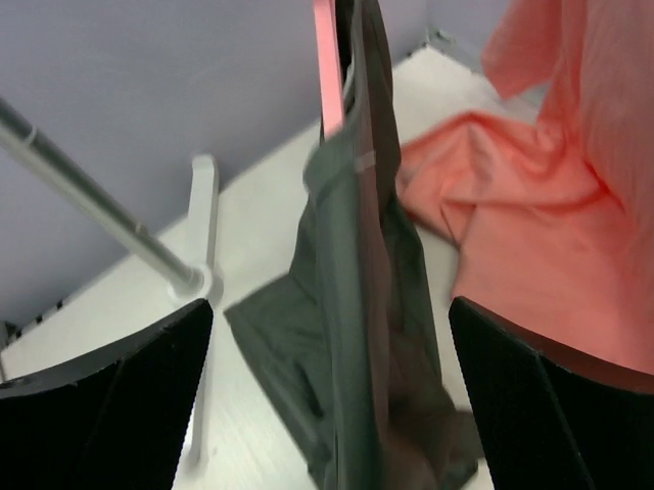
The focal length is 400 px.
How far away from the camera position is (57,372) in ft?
0.267

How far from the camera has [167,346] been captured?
0.108 metres

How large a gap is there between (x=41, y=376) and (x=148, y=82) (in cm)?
42.9

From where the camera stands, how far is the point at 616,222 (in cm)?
36.7

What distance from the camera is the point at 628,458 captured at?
0.061 m

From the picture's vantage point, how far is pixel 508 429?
10.1 cm

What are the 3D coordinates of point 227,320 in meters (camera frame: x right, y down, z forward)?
(-0.118, 0.075, 0.438)

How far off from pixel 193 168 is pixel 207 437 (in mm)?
326

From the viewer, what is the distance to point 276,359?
40.5 centimetres

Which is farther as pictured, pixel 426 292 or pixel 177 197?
pixel 177 197

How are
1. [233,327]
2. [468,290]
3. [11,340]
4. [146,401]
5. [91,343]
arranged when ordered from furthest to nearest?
[11,340] → [91,343] → [233,327] → [468,290] → [146,401]

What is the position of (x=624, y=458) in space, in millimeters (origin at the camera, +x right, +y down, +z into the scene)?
(45, 32, 62)

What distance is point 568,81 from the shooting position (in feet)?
1.220

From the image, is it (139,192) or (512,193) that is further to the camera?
(139,192)

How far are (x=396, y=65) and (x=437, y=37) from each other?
0.081 m

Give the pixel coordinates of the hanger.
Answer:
[327, 61]

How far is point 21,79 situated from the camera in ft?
1.179

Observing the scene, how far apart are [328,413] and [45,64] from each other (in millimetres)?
412
